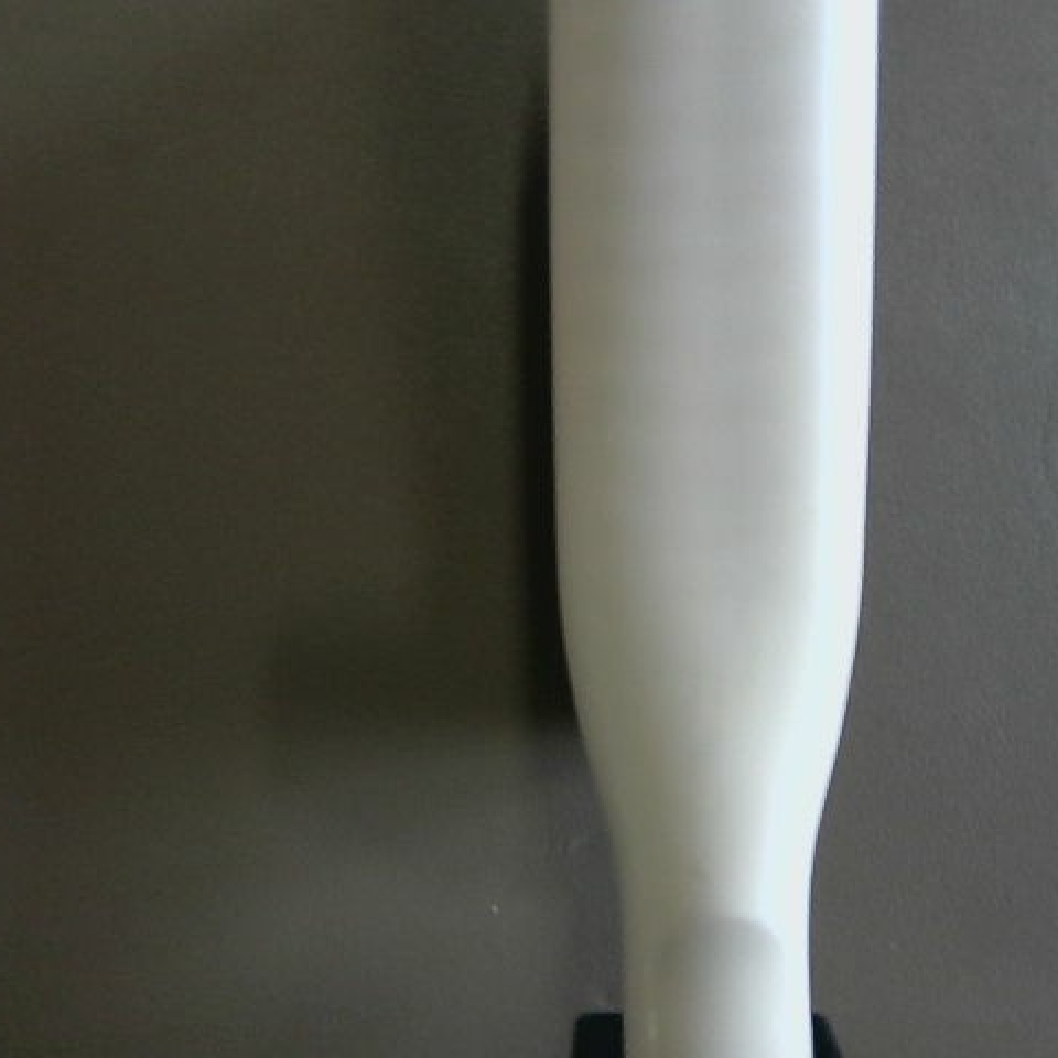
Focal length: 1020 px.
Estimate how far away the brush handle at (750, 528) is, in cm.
12.8
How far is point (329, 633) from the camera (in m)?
0.183
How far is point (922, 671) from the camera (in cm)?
18.3
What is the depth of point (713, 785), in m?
0.116
